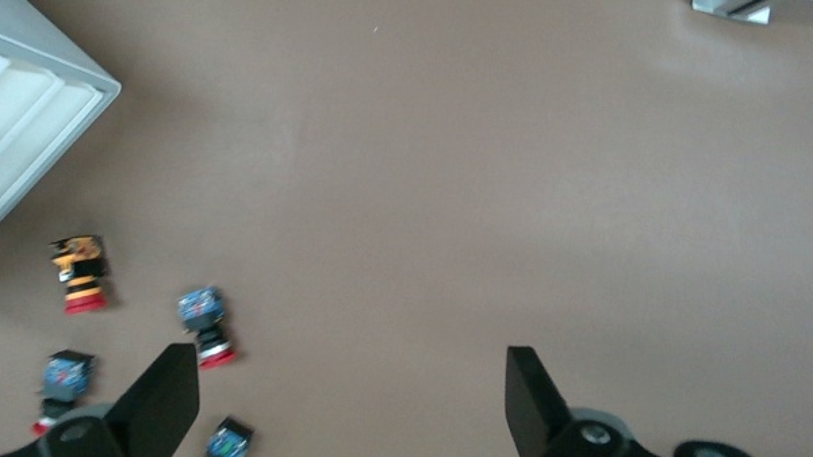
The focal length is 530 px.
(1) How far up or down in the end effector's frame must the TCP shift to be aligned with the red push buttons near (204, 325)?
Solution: Move the gripper 11.5 cm down.
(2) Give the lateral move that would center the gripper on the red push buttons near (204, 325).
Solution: My estimate is 16.8 cm left.
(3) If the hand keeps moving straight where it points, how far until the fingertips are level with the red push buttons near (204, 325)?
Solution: That'd be 34.5 cm.
